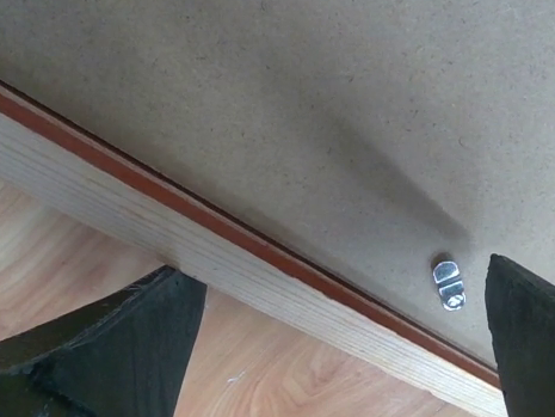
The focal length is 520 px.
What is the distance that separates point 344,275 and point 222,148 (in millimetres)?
53

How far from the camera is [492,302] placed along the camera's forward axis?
5.32 inches

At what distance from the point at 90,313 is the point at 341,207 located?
72mm

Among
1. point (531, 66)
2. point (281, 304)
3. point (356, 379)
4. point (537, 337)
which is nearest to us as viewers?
point (537, 337)

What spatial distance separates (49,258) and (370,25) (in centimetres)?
10.7

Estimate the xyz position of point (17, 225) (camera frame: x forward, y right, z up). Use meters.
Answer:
(0.145, -0.067, -0.004)

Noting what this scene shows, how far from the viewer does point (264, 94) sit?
13.2 centimetres

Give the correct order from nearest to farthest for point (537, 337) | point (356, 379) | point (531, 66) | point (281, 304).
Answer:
point (537, 337) → point (531, 66) → point (281, 304) → point (356, 379)

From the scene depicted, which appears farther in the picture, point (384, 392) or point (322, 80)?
point (384, 392)

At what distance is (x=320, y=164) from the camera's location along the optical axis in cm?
14.1

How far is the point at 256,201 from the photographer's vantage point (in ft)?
0.48

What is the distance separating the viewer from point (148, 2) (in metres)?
0.12

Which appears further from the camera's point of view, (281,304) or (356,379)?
(356,379)

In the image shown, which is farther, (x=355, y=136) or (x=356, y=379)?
(x=356, y=379)

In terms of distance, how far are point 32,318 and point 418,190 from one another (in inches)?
4.67

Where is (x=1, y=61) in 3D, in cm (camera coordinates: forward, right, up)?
(12.3, -6.1, 3.3)

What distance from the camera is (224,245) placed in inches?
5.65

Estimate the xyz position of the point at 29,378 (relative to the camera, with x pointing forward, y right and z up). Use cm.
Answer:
(7.3, -3.2, -2.2)

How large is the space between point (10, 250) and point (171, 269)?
4.8 centimetres

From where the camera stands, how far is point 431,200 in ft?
0.48

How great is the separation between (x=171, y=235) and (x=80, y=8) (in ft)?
0.19

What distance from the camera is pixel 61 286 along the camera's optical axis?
6.15 inches

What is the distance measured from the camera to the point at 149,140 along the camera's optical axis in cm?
13.5
